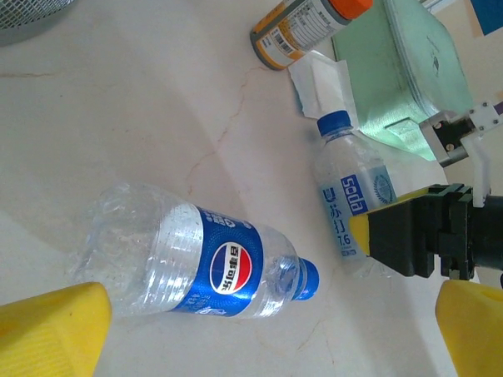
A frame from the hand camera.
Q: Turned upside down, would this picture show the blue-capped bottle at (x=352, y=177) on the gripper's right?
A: No
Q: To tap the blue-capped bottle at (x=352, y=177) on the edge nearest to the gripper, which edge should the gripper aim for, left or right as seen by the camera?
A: Left
